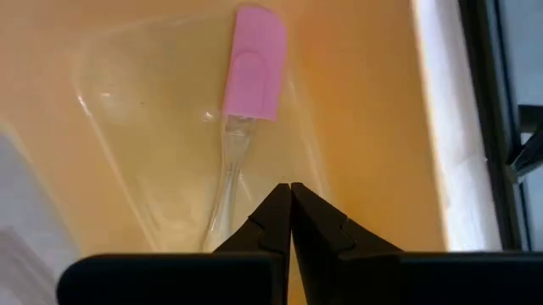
The pink spatula @ <253, 63>: how far in front of the fingers, along the direction the hand points, in millimetres? Tell me briefly.
Answer: 66mm.
sideways and vertical correction to aim the gripper at the pink spatula @ <253, 63>, in millimetres? Tell me briefly.
Answer: 20mm left and 47mm up.
